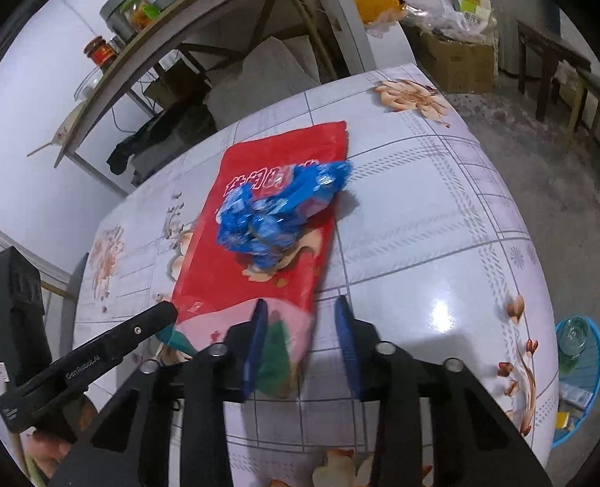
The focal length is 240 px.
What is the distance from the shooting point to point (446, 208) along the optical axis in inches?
4.96

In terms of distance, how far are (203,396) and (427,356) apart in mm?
101

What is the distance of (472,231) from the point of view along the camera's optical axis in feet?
0.370

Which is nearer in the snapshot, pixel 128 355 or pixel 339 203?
pixel 339 203

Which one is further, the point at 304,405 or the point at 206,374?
the point at 304,405

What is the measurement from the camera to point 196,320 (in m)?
0.155

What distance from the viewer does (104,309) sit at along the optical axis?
0.251 metres

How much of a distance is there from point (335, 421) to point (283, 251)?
10.8 centimetres

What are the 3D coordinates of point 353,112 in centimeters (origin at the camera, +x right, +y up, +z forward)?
(5.2, 12.9, 20.3)

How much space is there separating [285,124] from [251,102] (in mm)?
802

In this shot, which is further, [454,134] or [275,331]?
[454,134]

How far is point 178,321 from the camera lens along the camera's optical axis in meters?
0.160

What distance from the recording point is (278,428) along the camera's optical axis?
0.351ft

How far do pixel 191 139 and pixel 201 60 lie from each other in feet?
3.184

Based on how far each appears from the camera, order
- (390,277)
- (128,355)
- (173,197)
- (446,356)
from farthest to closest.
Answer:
(173,197), (128,355), (390,277), (446,356)

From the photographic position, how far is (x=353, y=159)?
0.573 ft

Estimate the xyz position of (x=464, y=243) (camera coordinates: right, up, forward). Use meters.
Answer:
(0.094, 0.000, 0.112)

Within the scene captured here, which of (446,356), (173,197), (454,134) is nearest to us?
(446,356)

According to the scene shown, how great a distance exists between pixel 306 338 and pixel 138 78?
54.24 inches

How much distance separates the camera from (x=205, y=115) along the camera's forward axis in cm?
83.9

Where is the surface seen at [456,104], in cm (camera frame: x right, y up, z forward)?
(70.3, 63.1, 75.2)

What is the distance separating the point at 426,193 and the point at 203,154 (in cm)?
28.2

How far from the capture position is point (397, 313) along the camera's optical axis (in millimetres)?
114
